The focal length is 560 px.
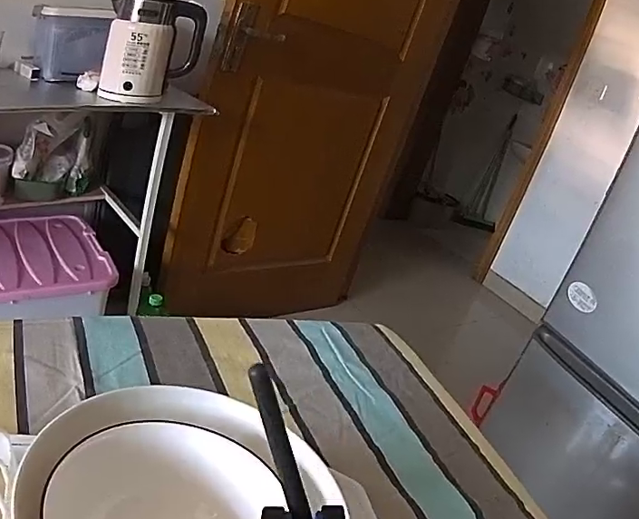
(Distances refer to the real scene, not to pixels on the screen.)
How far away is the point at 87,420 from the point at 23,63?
1338mm

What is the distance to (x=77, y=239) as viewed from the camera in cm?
134.8

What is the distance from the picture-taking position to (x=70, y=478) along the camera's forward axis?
21.8 centimetres

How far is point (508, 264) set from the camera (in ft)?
9.584

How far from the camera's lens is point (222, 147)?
1.439 m

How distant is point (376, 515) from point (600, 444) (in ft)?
2.363

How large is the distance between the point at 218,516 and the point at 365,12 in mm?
1514

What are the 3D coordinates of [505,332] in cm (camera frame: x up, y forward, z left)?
(-32.1, 252.4, -87.9)

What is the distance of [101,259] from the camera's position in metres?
1.304

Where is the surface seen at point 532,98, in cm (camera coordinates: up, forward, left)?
(117.0, 357.8, -145.1)

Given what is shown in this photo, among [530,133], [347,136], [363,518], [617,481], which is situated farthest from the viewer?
[530,133]

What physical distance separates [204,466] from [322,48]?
1398 millimetres

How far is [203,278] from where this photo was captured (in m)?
1.633

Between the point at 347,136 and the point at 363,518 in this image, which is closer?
the point at 363,518

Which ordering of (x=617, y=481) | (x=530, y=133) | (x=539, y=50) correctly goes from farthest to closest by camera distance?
1. (x=530, y=133)
2. (x=539, y=50)
3. (x=617, y=481)

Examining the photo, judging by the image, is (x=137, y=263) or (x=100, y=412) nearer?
(x=100, y=412)

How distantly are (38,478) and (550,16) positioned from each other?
358.6cm

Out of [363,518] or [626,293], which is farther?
[626,293]

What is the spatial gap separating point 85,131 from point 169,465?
4.300 ft

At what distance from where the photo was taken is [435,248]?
322.8cm

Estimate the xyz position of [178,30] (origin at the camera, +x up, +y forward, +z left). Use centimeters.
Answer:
(52.3, 114.6, 30.4)

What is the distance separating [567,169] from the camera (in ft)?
8.544

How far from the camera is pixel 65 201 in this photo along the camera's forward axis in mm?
1402
